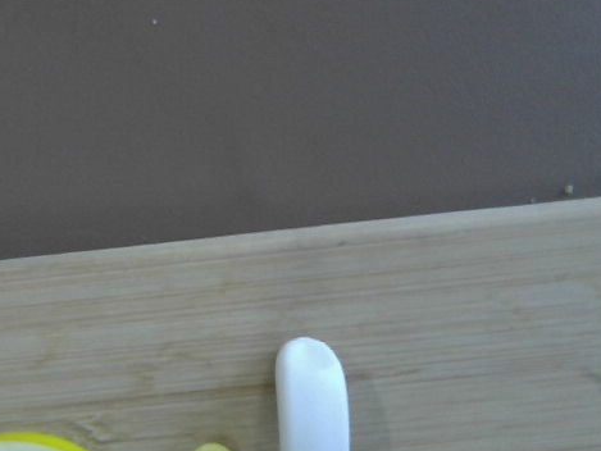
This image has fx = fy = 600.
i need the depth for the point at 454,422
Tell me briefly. The point at 454,422 has a depth from the camera of 15.6 centimeters.
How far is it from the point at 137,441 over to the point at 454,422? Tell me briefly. The estimated distance from the point at 454,422 to the point at 137,441 is 8.2 centimeters.
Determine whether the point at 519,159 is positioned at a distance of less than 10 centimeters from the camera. No
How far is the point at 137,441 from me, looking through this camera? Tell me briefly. The point at 137,441 lies at roughly 15.0 centimeters from the camera.
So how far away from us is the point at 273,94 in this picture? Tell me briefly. From the lens, the point at 273,94 is about 16.7 centimeters away.
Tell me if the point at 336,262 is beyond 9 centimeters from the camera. Yes
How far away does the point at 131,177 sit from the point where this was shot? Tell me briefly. The point at 131,177 appears at a camera distance of 16.5 centimeters.
